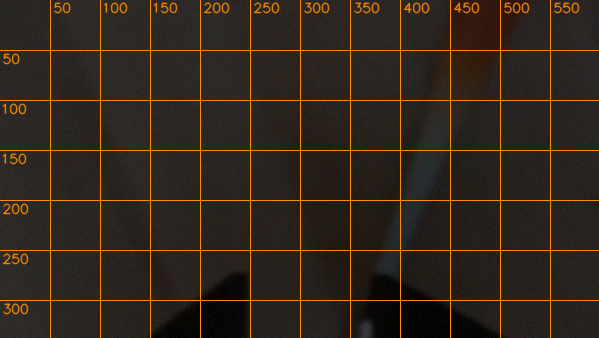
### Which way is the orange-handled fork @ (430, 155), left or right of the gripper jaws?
right

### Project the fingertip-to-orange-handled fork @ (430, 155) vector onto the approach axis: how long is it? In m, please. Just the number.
0.032

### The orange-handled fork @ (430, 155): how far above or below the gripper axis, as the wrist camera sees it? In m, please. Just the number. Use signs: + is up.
0.031

